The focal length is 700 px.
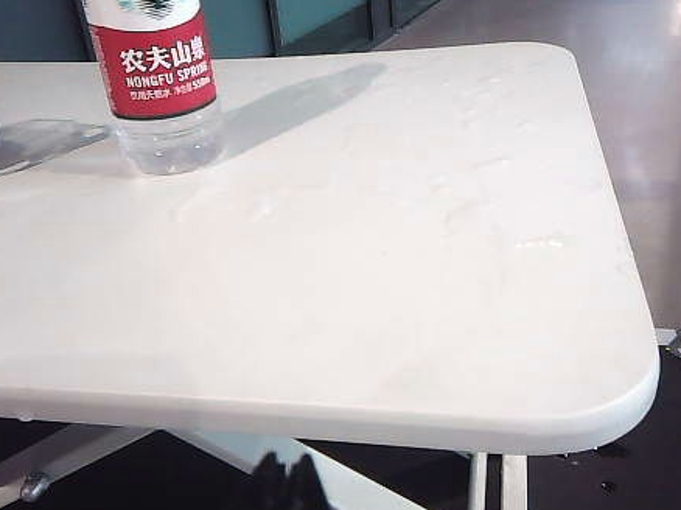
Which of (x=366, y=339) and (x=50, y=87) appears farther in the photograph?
(x=50, y=87)

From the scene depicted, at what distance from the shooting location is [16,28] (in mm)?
1876

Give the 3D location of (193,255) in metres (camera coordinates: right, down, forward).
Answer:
(-0.072, 0.000, 0.349)

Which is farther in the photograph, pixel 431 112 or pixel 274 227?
pixel 431 112

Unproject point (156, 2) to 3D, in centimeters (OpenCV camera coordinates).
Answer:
(-9.9, -13.6, 37.7)

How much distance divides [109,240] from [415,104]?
0.813 feet

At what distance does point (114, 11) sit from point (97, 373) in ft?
0.667

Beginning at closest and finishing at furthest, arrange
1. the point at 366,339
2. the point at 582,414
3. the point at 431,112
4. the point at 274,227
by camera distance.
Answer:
the point at 582,414, the point at 366,339, the point at 274,227, the point at 431,112

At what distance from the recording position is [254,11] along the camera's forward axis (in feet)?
9.711

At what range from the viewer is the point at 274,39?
10.284 feet

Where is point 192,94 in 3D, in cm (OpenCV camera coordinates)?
(-8.7, -9.4, 41.1)

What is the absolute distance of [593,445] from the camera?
241mm

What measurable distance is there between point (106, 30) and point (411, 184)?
0.616ft

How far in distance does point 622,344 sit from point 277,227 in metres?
0.177

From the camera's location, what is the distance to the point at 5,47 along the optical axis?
185.6cm

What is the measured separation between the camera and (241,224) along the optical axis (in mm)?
372

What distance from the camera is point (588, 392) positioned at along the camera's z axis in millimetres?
246

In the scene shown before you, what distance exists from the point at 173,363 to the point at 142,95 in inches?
7.35

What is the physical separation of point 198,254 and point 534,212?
0.169 m

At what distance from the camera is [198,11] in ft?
1.316

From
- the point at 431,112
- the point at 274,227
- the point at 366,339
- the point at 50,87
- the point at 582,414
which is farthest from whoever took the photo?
the point at 50,87

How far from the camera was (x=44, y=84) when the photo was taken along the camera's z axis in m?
0.635
